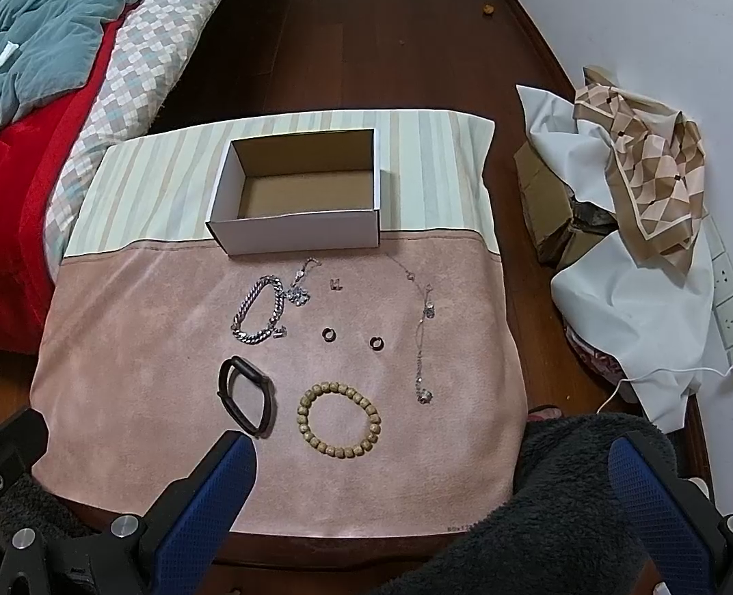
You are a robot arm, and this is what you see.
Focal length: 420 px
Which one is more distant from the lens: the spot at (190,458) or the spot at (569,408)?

spot at (569,408)

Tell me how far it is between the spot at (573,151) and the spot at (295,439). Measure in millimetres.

804

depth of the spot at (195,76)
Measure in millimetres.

1358

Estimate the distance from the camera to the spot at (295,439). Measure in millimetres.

393

